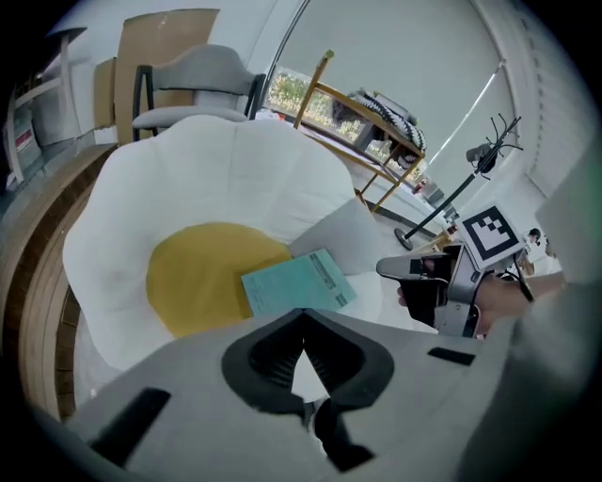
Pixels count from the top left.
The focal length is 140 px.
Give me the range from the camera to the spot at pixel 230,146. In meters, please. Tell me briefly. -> The depth of the spot at pixel 230,146 is 0.355 meters.
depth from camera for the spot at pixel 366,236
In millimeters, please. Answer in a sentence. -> Relative to the camera, the spot at pixel 366,236 sits at a depth of 450 millimeters.
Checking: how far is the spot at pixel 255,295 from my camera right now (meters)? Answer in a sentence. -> The z-distance from the camera to the spot at pixel 255,295 is 0.308 meters.
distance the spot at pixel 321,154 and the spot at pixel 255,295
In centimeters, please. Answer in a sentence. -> In the real scene, the spot at pixel 321,154 and the spot at pixel 255,295 are separated by 48.3 centimeters, point to point.
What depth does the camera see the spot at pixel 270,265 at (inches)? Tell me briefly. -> The spot at pixel 270,265 sits 16.0 inches from the camera.
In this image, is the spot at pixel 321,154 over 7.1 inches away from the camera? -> Yes
